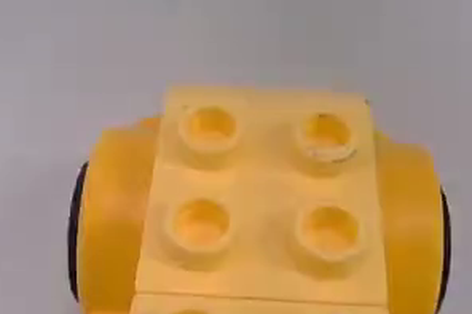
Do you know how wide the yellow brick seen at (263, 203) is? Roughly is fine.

A grasp on the yellow brick seen at (263, 203) requires a jaw opening of about 1 in.

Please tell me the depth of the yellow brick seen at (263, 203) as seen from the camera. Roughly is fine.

The camera sees the yellow brick seen at (263, 203) at a depth of 3 in.

